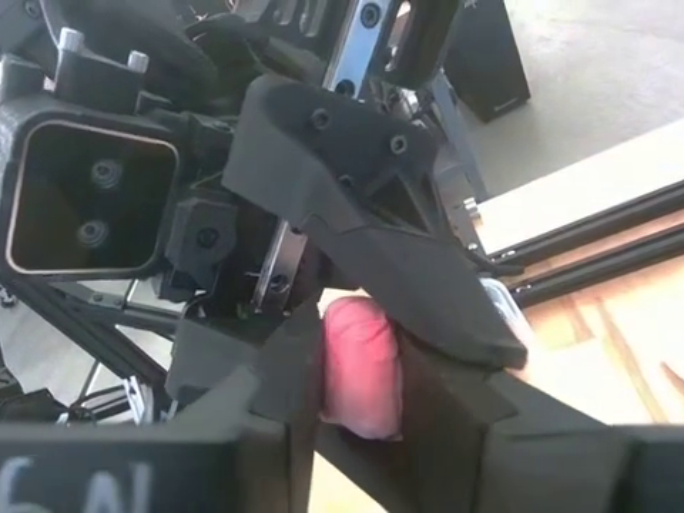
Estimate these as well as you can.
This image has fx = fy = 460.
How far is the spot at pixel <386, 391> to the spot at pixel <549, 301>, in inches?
16.0 in
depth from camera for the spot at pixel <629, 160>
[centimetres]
50.6 cm
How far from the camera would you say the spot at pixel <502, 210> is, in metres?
0.547 m
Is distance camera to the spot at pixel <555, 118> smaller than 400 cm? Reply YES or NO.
YES
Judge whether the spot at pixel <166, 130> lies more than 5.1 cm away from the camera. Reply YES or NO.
YES
